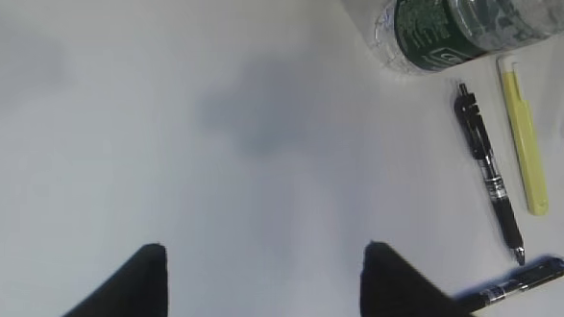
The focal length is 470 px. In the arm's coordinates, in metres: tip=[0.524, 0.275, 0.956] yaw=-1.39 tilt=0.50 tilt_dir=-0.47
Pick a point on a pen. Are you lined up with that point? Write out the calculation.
Pen: pixel (466, 109)
Going straight down, the gripper lands at: (170, 210)
Gap right in the image ~ 0.213 m
Gap up in the image ~ 0.071 m
Image right, in the arm's axes = (cos(yaw), sin(yaw)) = (cos(-1.39), sin(-1.39)) = (0.180, -0.984)
Image up, in the arm's axes = (-sin(yaw), cos(yaw)) = (0.984, 0.180)
Move = gap right * image right + gap up * image up = 0.213 * (0.180, -0.984) + 0.071 * (0.984, 0.180) = (0.108, -0.197) m
Goal = tip + move = (0.524, 0.275) + (0.108, -0.197) = (0.632, 0.078) m
Distance to move = sqrt(0.108**2 + (-0.197)**2) = 0.225 m
Lined up (within 0.02 m)? 0.225 >= 0.02, so no
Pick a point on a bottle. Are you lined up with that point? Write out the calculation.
Bottle: pixel (497, 0)
Going straight down, the gripper lands at: (170, 210)
Gap right in the image ~ 0.144 m
Gap up in the image ~ 0.110 m
Image right, in the arm's axes = (cos(yaw), sin(yaw)) = (cos(-1.39), sin(-1.39)) = (0.180, -0.984)
Image up, in the arm's axes = (-sin(yaw), cos(yaw)) = (0.984, 0.180)
Move = gap right * image right + gap up * image up = 0.144 * (0.180, -0.984) + 0.110 * (0.984, 0.180) = (0.134, -0.122) m
Goal = tip + move = (0.524, 0.275) + (0.134, -0.122) = (0.658, 0.153) m
Distance to move = sqrt(0.134**2 + (-0.122)**2) = 0.181 m
Lined up (within 0.02 m)? 0.181 >= 0.02, so no
